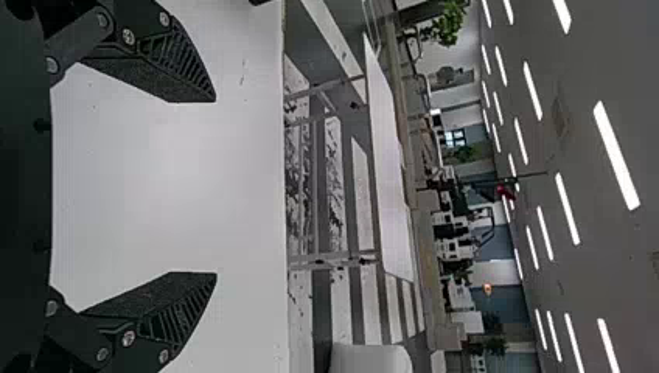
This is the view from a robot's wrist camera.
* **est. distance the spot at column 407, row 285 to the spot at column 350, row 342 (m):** 2.69
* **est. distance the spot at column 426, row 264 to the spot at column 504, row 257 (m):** 6.00
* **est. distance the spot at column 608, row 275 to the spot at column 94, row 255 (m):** 5.90
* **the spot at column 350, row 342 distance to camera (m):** 2.77
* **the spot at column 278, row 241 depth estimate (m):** 0.61
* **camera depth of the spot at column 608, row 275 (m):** 4.54
